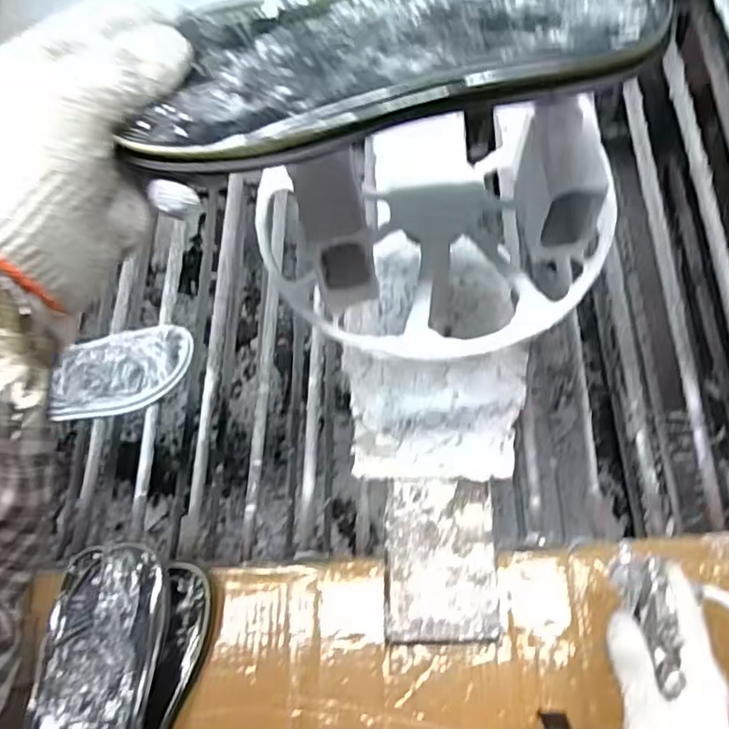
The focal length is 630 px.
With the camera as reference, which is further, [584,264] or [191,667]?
[191,667]

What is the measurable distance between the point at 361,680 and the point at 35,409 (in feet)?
1.405

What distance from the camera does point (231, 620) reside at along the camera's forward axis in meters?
0.623

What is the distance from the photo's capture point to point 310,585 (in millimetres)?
624

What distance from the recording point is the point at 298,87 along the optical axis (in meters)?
0.309

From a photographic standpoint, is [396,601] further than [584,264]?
Yes

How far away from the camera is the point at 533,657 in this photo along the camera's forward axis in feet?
1.883

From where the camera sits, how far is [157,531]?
4.417 feet

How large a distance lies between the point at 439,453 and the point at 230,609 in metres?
0.261

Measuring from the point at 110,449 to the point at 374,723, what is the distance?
2.600 feet

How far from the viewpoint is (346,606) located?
0.614m

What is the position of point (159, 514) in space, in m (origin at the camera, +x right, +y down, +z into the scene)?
(-0.424, 0.317, 1.345)

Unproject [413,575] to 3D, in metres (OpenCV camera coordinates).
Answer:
(0.048, 0.207, 0.600)

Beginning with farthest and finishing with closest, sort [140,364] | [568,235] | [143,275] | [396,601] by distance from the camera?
[143,275]
[140,364]
[396,601]
[568,235]

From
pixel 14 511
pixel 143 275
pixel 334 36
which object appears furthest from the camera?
pixel 143 275

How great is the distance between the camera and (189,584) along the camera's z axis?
626 millimetres

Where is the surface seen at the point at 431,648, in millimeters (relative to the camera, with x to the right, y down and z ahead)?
(65, 278, 594)

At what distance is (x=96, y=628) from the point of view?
1.965 ft

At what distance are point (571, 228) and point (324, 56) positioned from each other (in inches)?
9.23

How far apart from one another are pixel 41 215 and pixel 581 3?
0.261m

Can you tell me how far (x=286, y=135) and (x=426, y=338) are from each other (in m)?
0.202

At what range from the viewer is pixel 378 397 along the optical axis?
662 millimetres
